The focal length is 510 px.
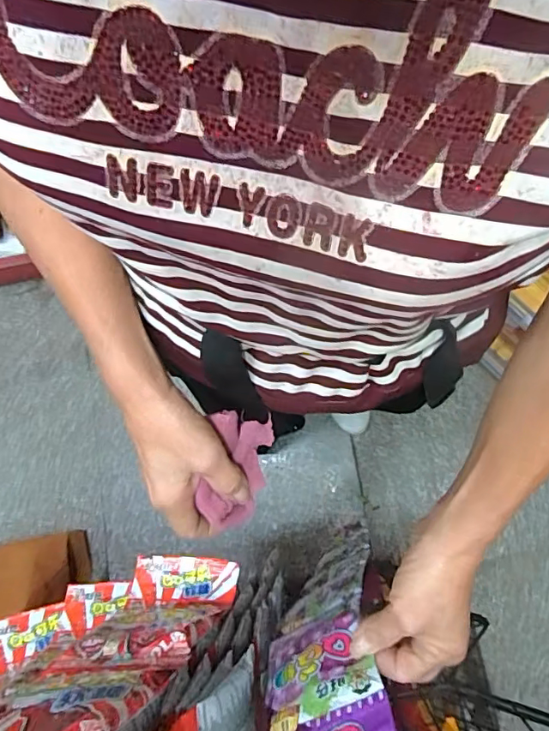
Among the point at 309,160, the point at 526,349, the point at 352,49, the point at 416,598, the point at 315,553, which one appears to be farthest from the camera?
the point at 315,553

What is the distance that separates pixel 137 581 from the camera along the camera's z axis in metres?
0.47

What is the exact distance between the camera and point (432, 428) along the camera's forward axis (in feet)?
3.95

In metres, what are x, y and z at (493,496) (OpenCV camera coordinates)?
(0.139, 0.083, 0.316)

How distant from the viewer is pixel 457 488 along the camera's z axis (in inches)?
13.42

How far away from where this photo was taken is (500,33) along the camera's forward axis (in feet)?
0.45

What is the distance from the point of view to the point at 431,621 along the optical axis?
33.8 cm

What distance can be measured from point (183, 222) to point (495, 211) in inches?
4.61

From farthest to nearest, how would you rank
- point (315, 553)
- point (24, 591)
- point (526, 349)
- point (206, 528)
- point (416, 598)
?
point (315, 553)
point (24, 591)
point (206, 528)
point (416, 598)
point (526, 349)

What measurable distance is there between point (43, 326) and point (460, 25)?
4.420ft

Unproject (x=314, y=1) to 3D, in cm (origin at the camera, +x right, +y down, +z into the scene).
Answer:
(1.2, -10.3, 14.3)

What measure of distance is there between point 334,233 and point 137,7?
9.4 cm

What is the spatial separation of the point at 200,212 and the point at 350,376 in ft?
0.61

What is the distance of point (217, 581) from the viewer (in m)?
0.46

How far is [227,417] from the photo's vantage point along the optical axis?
1.341 feet

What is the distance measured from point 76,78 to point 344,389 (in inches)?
9.68

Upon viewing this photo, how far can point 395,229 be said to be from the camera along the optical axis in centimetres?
17.9

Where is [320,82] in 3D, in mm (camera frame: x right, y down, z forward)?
(15, -88, 158)

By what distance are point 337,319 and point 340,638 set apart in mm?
273

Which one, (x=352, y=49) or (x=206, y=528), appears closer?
(x=352, y=49)

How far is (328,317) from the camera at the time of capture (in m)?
0.25

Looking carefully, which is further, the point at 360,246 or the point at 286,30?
the point at 360,246

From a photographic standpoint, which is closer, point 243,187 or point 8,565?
point 243,187
